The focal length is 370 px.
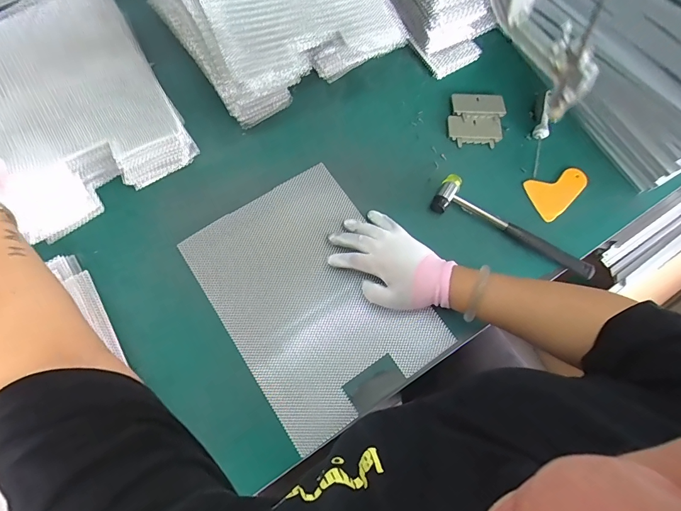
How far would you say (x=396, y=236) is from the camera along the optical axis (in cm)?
51.8

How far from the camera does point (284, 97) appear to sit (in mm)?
594

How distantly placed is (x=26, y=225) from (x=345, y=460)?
0.534 meters

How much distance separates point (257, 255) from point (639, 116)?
568 millimetres

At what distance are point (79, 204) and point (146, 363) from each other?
0.256 meters

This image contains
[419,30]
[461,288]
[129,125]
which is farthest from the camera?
[419,30]

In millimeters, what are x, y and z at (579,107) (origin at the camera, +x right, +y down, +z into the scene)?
(374, -232, 585)

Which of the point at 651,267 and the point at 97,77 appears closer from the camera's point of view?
the point at 97,77

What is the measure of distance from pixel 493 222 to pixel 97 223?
580mm

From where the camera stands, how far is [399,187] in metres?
0.604

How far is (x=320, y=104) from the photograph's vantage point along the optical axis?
63.2cm

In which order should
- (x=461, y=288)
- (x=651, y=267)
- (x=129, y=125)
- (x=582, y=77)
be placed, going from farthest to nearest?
(x=651, y=267) > (x=129, y=125) > (x=461, y=288) > (x=582, y=77)

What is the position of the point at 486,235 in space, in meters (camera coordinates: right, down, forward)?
(0.221, -0.031, 0.567)

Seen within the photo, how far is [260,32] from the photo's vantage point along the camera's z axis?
487 millimetres

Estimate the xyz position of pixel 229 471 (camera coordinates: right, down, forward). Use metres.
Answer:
(-0.128, 0.249, 0.430)

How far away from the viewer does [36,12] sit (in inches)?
23.40

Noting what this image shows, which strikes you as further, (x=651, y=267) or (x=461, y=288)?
(x=651, y=267)

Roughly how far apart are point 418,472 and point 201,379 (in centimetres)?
30.4

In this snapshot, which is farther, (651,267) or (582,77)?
(651,267)

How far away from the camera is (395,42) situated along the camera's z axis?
53.6 centimetres

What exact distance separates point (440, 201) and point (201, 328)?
1.244 feet

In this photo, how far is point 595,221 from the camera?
0.711 m

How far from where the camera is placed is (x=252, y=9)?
1.606 ft
